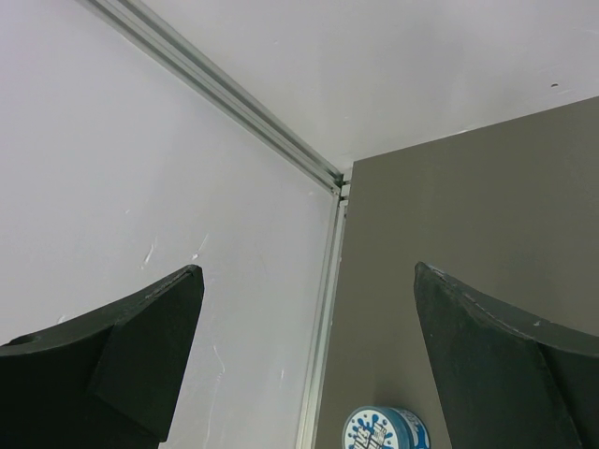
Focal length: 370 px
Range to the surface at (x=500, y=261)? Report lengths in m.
0.406 meters
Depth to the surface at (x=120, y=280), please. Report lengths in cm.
38.0 centimeters
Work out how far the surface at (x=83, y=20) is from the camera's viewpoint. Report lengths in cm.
37.5 centimeters
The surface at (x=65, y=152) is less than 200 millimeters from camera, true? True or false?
false
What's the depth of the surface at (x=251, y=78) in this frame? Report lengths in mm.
479 millimeters
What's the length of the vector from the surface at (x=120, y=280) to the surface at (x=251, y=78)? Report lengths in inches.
11.7 inches
